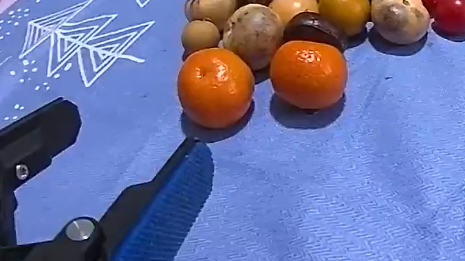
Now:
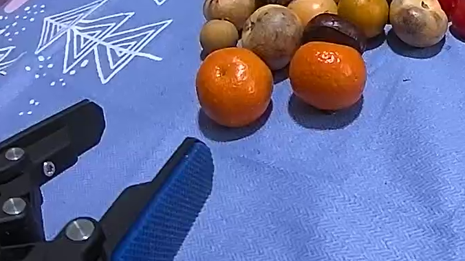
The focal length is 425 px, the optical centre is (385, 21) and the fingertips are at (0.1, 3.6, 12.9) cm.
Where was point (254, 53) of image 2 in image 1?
[235, 54]
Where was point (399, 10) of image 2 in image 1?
[381, 7]
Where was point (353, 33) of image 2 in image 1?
[334, 31]
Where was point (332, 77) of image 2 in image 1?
[313, 76]
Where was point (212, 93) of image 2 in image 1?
[193, 95]
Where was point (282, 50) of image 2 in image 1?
[263, 50]
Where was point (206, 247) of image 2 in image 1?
[190, 250]
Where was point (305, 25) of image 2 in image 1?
[285, 24]
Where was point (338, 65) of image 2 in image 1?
[318, 64]
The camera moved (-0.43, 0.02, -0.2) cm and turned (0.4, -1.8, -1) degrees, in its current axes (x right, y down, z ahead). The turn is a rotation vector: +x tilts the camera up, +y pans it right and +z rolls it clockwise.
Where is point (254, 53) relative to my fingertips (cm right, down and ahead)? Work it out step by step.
Same point in image 1: (235, 54)
Lens distortion: small
Without the rotation = (235, 54) rotated by (-0.4, 1.8, 1) degrees = (249, 54)
Shift in x = 249 − 254 = -5 px, too small to triangulate
Estimated depth ≈ 26.6 cm
Right of the camera ≈ -8.5 cm
Down from the camera ≈ 2.1 cm
From the fingertips = (right, down, depth) − fingertips = (-8.5, 2.1, 26.6) − (0.1, 3.6, 12.9) = (-8.6, -1.5, 13.7) cm
If I closed now, would that point be between the fingertips? no
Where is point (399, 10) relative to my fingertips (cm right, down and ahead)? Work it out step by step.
Same point in image 1: (381, 7)
Lens distortion: small
Without the rotation = (381, 7) rotated by (-0.4, 1.8, 1) degrees = (395, 10)
Shift in x = 395 − 399 = -4 px, too small to triangulate
Estimated depth ≈ 29.0 cm
Right of the camera = (x − centre x) × depth ÷ focal length = (399 − 385) × 29.0 ÷ 425 = 1.0 cm
Down from the camera = (y − centre y) × depth ÷ focal length = (10 − 21) × 29.0 ÷ 425 = -0.8 cm
From the fingertips = (right, down, depth) − fingertips = (1.0, -0.8, 29.0) − (0.1, 3.6, 12.9) = (0.9, -4.4, 16.1) cm
If I closed now, would that point be between the fingertips? no
